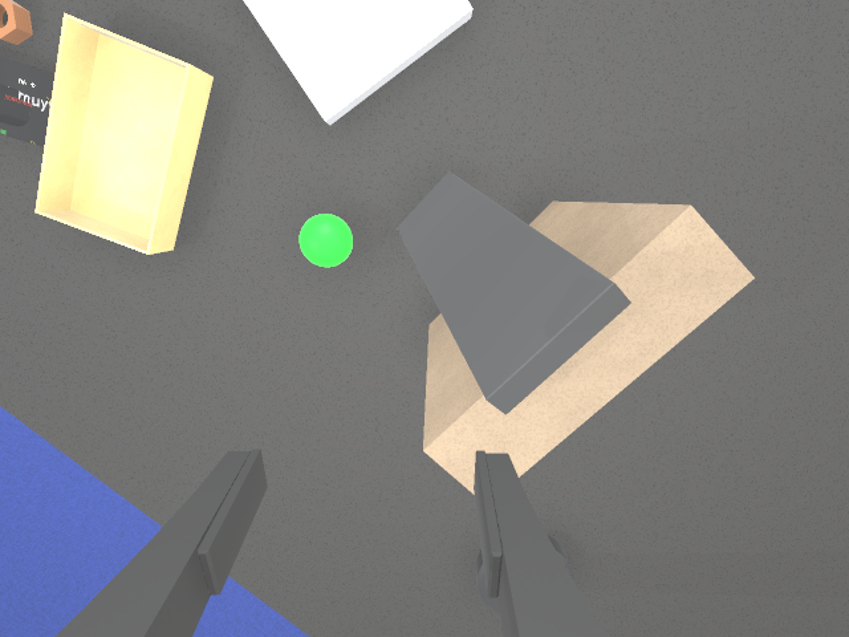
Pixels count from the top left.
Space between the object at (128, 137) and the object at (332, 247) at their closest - 9.8 cm
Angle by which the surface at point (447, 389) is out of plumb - 0°
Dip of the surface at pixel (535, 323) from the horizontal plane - 72°
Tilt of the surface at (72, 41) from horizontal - 90°
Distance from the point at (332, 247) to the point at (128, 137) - 18.1 cm
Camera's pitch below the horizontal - 75°
